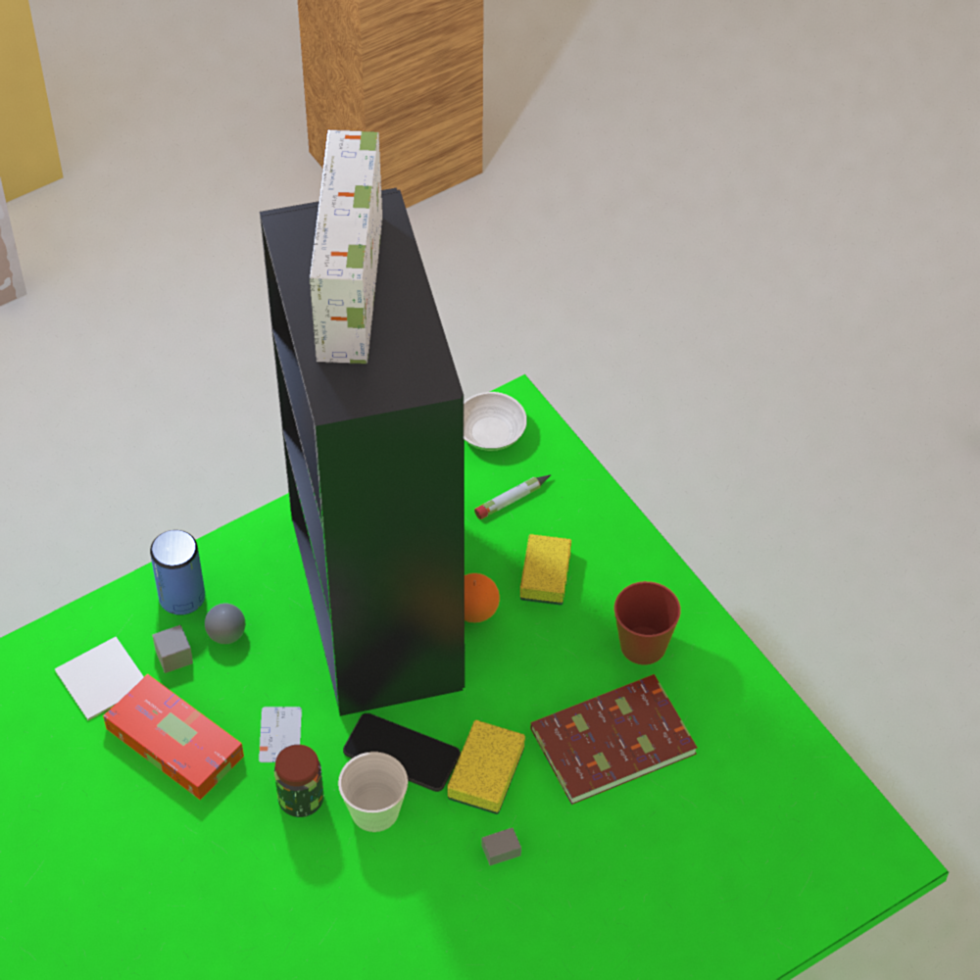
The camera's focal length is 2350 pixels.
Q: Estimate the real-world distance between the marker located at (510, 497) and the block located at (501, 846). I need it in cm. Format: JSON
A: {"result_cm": 57}
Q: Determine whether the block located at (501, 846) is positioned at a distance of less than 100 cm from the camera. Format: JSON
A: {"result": false}
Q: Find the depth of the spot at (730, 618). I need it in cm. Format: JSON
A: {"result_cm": 332}
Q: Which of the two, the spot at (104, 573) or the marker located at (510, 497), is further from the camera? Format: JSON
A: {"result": "spot at (104, 573)"}
